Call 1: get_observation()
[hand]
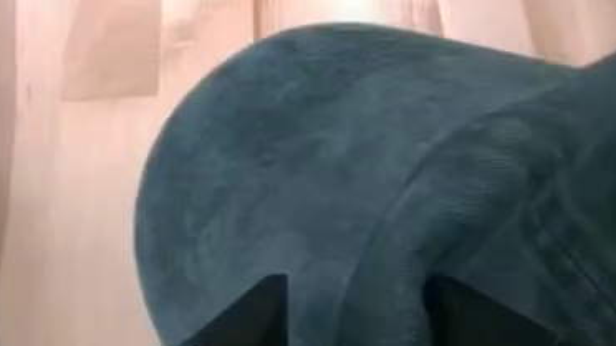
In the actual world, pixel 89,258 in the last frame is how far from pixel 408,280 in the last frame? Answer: roughly 159 mm
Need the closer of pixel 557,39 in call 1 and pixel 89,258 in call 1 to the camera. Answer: pixel 89,258 in call 1
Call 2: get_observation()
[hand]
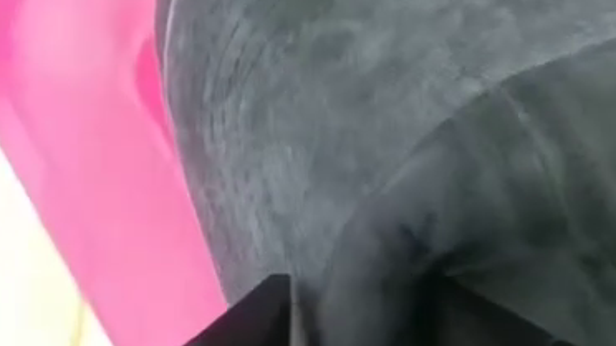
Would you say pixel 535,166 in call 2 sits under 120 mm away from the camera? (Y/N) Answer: Y
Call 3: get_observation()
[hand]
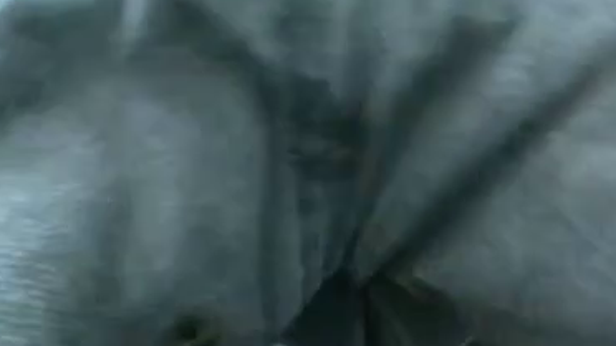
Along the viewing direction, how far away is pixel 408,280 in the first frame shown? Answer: roughly 102 mm
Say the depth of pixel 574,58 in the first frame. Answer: roughly 255 mm
